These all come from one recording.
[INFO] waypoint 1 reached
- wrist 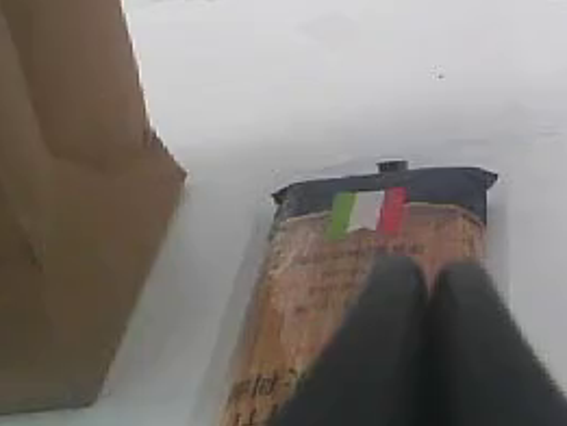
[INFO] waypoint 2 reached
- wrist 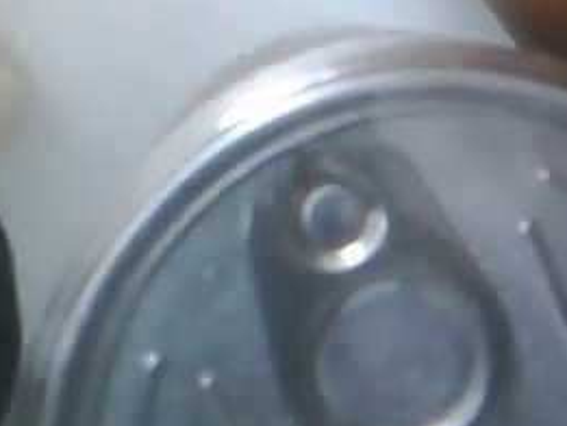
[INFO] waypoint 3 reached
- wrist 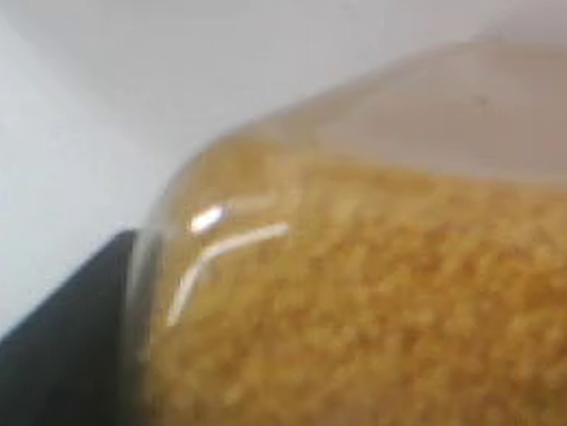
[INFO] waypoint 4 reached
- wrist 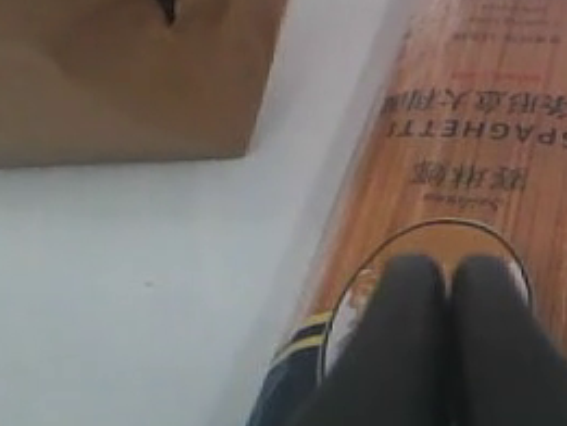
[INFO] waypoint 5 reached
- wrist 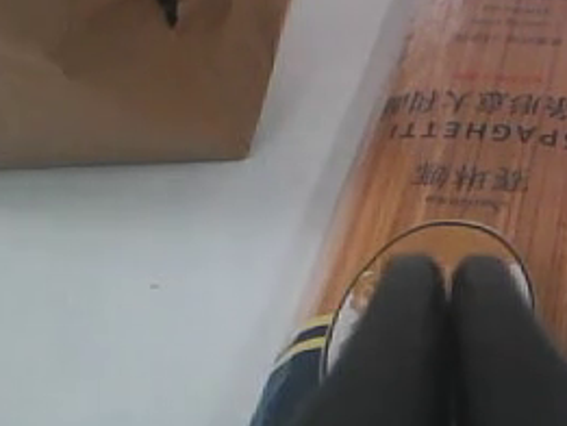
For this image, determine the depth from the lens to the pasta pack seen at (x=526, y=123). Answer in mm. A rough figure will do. 323 millimetres.
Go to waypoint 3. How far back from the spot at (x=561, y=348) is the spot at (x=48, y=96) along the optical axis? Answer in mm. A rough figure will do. 137 millimetres.
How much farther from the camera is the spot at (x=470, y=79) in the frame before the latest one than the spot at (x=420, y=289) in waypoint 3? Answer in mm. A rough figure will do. 252 millimetres.
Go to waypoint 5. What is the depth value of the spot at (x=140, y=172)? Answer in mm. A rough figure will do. 379 millimetres.
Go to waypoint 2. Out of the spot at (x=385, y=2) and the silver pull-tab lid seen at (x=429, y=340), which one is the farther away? The spot at (x=385, y=2).
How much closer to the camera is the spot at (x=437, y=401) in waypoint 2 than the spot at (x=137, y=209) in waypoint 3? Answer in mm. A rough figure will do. 128 millimetres.
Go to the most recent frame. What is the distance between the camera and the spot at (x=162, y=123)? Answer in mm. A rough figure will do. 369 millimetres.
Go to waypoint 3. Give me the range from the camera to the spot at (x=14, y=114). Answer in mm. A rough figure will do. 228 millimetres.
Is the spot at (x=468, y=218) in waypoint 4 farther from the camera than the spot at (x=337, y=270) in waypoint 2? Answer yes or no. Yes.
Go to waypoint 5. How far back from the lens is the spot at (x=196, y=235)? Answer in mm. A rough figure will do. 354 millimetres.
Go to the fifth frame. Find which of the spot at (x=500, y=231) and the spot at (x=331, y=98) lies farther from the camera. The spot at (x=331, y=98).
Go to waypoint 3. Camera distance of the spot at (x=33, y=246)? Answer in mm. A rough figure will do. 232 millimetres.
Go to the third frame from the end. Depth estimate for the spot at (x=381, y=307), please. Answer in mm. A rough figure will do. 93 millimetres.
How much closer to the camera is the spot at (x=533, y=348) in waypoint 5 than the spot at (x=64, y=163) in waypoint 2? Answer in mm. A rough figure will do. 114 millimetres.
